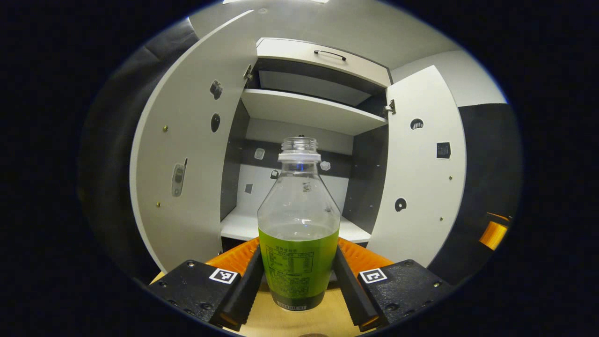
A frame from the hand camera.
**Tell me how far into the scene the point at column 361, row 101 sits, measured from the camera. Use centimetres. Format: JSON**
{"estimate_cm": 58.3}

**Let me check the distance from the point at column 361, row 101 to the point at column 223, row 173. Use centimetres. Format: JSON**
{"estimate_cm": 65.5}

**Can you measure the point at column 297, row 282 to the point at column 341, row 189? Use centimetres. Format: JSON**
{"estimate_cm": 60.5}

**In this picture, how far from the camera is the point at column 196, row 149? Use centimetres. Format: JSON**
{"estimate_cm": 18.9}

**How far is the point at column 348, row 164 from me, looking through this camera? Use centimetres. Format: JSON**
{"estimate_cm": 66.2}

